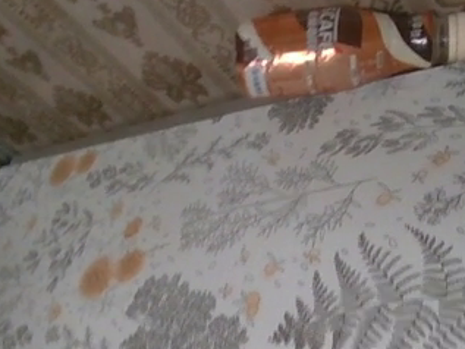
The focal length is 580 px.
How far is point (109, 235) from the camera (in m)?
0.523
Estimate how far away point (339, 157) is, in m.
0.402
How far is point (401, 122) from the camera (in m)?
0.385
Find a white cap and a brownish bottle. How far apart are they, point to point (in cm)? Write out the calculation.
White cap: pixel (462, 24), depth ≈ 37.2 cm
Brownish bottle: pixel (324, 50), depth ≈ 38.7 cm
Offset in the image plane ≈ 8.9 cm
Depth offset = 38.7 − 37.2 = 1.5 cm
Straight-line distance = √(offset in the image plane² + depth offset²) = √(8.9² + 1.5²) = 9.0 cm
